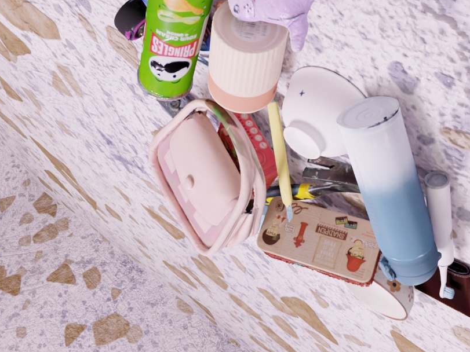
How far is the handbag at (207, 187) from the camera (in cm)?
71.7
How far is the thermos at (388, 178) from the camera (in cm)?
57.4
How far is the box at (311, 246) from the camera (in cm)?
77.2
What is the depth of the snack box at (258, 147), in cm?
77.2
